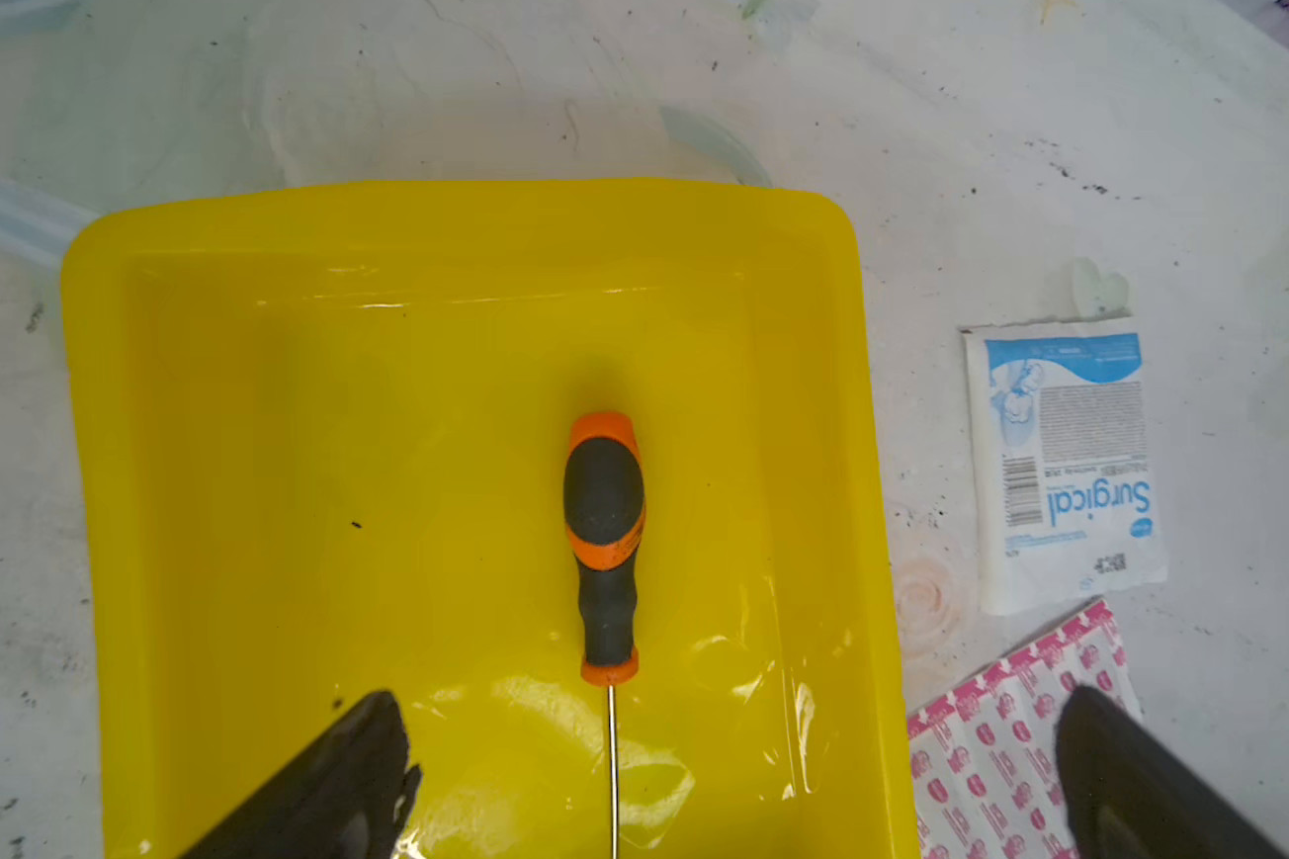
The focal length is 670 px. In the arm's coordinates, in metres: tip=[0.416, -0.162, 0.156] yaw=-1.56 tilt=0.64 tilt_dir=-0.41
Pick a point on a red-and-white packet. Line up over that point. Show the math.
Red-and-white packet: pixel (992, 816)
Going straight down, the gripper lands at: (619, 573)
Error right in the image ≈ 0.155 m
Error up in the image ≈ -0.104 m
Image right, in the arm's axes = (cos(yaw), sin(yaw)) = (cos(-1.56), sin(-1.56)) = (0.011, -1.000)
Image up, in the arm's axes = (-sin(yaw), cos(yaw)) = (1.000, 0.011)
Move = error right × image right + error up × image up = 0.155 × (0.011, -1.000) + (-0.104) × (1.000, 0.011) = (-0.102, -0.156) m
New position = tip + move = (0.416, -0.162) + (-0.102, -0.156) = (0.314, -0.318) m
Distance to move = √((-0.102)² + (-0.156)²) = 0.186 m
Lined up before the move (within 0.02 m)? 0.186 ≥ 0.02, so no
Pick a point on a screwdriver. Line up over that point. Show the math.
Screwdriver: pixel (604, 495)
Going straight down, the gripper lands at: (619, 573)
Error right in the image ≈ -0.006 m
Error up in the image ≈ 0.023 m
Image right, in the arm's axes = (cos(yaw), sin(yaw)) = (cos(-1.56), sin(-1.56)) = (0.011, -1.000)
Image up, in the arm's axes = (-sin(yaw), cos(yaw)) = (1.000, 0.011)
Move = error right × image right + error up × image up = -0.006 × (0.011, -1.000) + 0.023 × (1.000, 0.011) = (0.023, 0.006) m
New position = tip + move = (0.416, -0.162) + (0.023, 0.006) = (0.439, -0.156) m
Distance to move = √(0.023² + 0.006²) = 0.024 m
Lined up before the move (within 0.02 m)? 0.024 ≥ 0.02, so no
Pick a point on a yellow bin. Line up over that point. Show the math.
Yellow bin: pixel (340, 356)
Going straight down, the gripper lands at: (619, 573)
Error right in the image ≈ -0.084 m
Error up in the image ≈ 0.063 m
Image right, in the arm's axes = (cos(yaw), sin(yaw)) = (cos(-1.56), sin(-1.56)) = (0.011, -1.000)
Image up, in the arm's axes = (-sin(yaw), cos(yaw)) = (1.000, 0.011)
Move = error right × image right + error up × image up = -0.084 × (0.011, -1.000) + 0.063 × (1.000, 0.011) = (0.062, 0.085) m
New position = tip + move = (0.416, -0.162) + (0.062, 0.085) = (0.478, -0.077) m
Distance to move = √(0.062² + 0.085²) = 0.105 m
Lined up before the move (within 0.02 m)? 0.105 ≥ 0.02, so no
